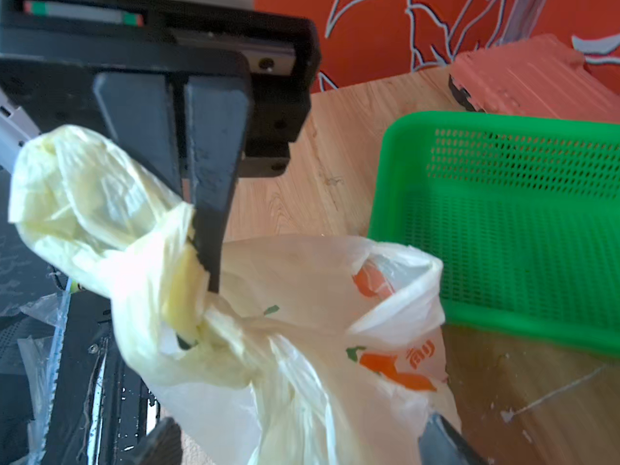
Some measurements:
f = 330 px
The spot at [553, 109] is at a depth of 49.0 cm.
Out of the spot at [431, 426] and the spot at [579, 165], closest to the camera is the spot at [431, 426].
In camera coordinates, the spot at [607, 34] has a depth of 55.4 cm.
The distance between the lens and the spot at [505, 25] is 71.0 cm.
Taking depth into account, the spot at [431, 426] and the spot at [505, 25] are 85.5 cm apart.
